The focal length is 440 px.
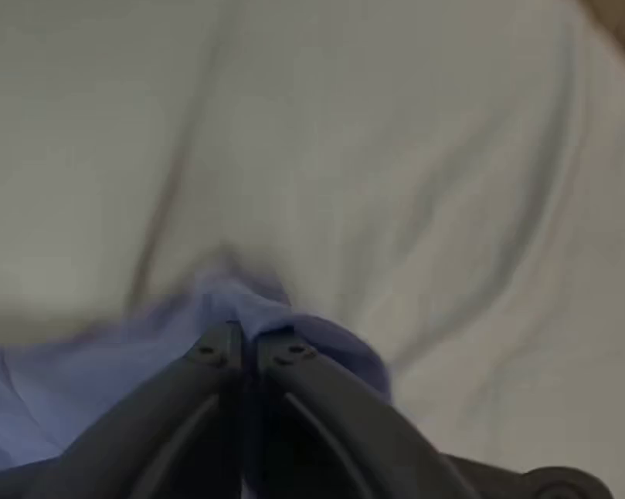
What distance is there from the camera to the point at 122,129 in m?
0.316

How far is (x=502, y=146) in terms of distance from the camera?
29.2 cm

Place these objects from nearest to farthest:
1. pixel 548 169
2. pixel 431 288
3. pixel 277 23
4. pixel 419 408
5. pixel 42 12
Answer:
1. pixel 419 408
2. pixel 431 288
3. pixel 548 169
4. pixel 277 23
5. pixel 42 12

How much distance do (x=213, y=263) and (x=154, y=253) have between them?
41 millimetres

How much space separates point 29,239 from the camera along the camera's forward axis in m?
0.282

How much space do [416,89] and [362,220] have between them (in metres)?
0.119

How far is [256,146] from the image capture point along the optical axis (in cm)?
30.3

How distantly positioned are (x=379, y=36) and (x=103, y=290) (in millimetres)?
295

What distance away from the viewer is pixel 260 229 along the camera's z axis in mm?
278

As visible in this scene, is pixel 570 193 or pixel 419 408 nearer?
pixel 419 408

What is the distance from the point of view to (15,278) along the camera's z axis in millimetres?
270

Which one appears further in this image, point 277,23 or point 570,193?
point 277,23

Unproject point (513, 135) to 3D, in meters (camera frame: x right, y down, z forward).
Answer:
(0.149, -0.075, 0.294)

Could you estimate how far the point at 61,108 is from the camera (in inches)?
13.03

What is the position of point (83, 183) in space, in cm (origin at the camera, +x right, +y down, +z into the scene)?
(-17.2, -4.5, 29.8)

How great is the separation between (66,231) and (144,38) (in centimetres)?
20.7

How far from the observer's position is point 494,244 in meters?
0.266

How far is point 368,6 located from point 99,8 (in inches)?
11.64

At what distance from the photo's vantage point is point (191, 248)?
27.5 centimetres

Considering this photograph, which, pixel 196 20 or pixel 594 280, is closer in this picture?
pixel 594 280

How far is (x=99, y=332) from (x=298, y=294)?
125 millimetres

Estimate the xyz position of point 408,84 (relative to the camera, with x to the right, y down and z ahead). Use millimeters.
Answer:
(77, -123, 317)

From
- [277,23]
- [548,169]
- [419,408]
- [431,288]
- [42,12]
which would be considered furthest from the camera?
[42,12]
